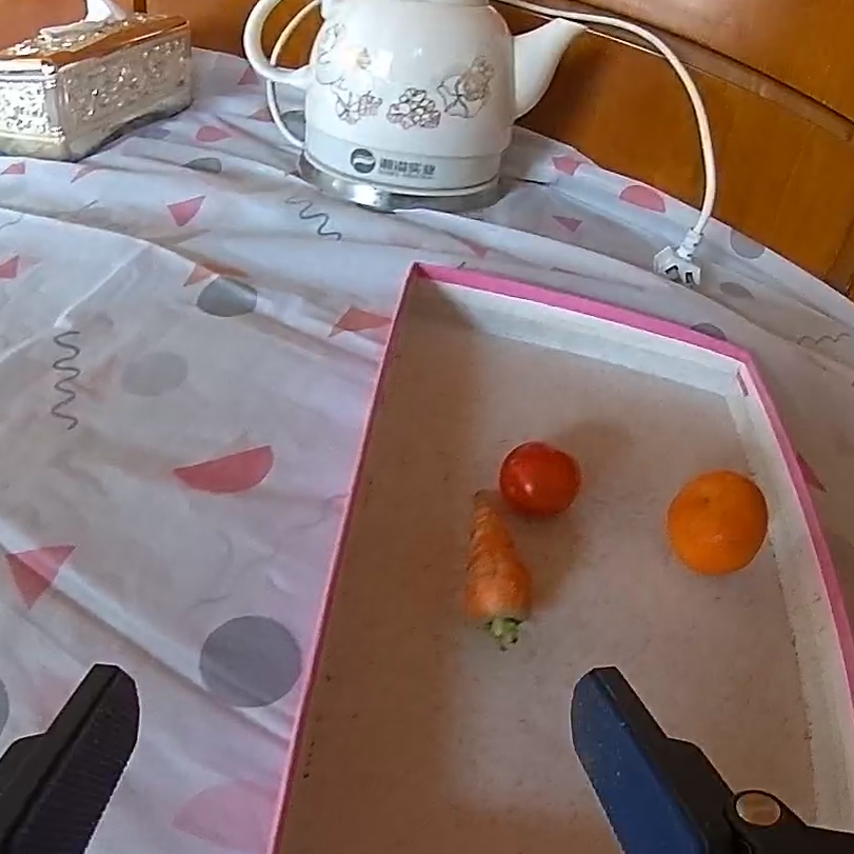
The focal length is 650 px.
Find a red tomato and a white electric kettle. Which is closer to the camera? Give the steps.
Red tomato: pixel (540, 478), depth: about 22.2 cm
White electric kettle: pixel (412, 88), depth: about 33.9 cm
Depths: 22.2 < 33.9
Closer: red tomato
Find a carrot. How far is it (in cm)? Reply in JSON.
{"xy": [498, 570], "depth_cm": 19.7}
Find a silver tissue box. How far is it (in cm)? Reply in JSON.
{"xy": [85, 83], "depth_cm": 40.2}
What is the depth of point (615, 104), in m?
0.410
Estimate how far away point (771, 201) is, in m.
0.388
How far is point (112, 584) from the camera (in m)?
0.201
